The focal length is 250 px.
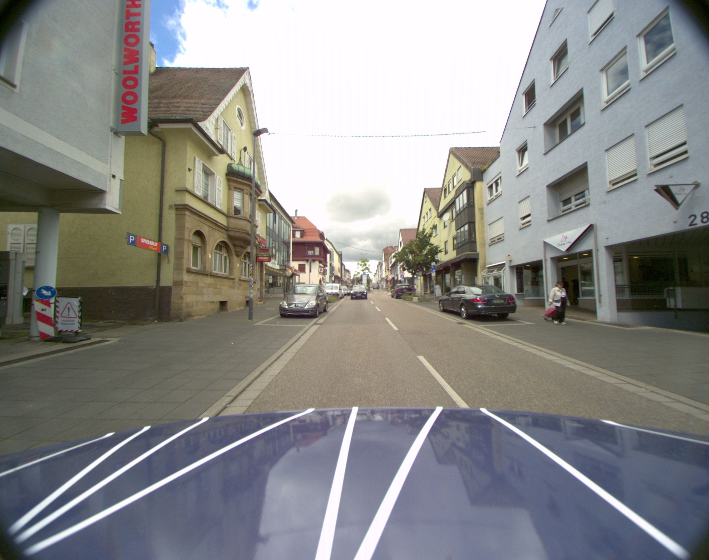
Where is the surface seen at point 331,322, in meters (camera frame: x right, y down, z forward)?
(-1.06, 1.75, 10.90)

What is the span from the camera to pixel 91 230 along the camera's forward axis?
9651mm

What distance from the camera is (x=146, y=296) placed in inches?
374

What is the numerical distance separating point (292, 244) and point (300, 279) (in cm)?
543

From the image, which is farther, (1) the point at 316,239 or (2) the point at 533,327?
(1) the point at 316,239

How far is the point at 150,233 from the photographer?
9677 mm

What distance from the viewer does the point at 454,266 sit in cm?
2310

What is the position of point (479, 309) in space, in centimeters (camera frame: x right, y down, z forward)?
(481, 105, 970)

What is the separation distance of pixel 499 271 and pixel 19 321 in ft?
68.4

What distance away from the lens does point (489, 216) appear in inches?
705

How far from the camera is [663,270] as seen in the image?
13.3m

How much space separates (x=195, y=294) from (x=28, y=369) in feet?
18.8

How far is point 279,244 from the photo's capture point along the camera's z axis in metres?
30.1

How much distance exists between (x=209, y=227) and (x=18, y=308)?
20.7ft

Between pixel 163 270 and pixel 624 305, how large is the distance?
18.8 meters

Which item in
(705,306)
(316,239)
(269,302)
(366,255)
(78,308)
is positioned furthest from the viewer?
(366,255)

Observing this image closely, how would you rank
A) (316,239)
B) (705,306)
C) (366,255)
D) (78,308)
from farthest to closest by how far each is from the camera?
(366,255), (316,239), (705,306), (78,308)

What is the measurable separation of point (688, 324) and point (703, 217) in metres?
4.98

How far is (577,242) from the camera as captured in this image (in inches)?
388

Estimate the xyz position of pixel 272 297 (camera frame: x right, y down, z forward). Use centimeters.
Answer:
(-940, 171, 2815)

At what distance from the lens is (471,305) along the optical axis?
10163 mm

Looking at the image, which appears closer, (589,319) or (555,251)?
(589,319)

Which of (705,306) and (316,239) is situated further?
(316,239)
